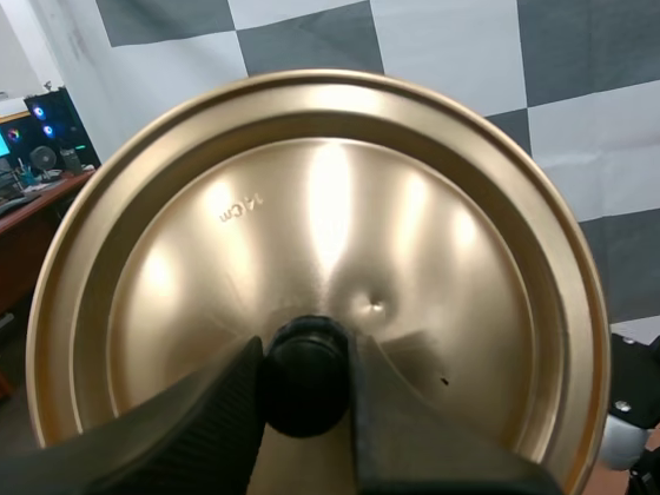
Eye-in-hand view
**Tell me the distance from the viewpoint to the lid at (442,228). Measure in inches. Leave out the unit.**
5.8

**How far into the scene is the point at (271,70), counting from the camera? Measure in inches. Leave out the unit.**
21.3

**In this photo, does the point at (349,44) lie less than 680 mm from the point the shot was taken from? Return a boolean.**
true

